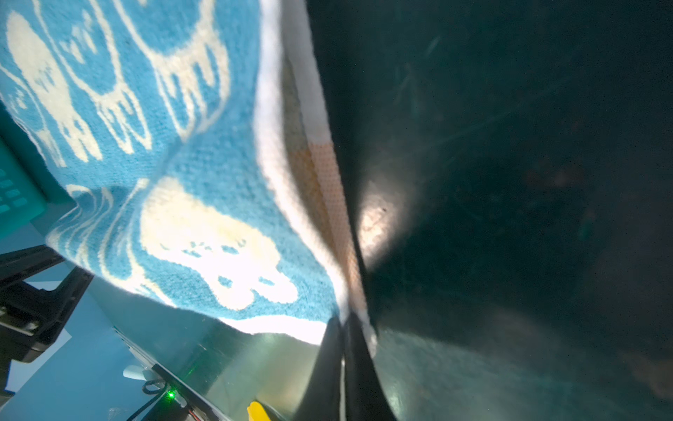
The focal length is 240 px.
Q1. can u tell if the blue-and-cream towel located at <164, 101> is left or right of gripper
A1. The answer is left.

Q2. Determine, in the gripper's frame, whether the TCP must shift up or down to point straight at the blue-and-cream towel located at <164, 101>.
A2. The gripper should go up.

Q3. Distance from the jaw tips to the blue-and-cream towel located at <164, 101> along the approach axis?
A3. 3.1 centimetres ahead.

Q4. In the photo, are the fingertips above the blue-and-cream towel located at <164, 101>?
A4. No.

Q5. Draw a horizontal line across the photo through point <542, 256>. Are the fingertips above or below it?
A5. The fingertips appear below point <542, 256> in the photo.

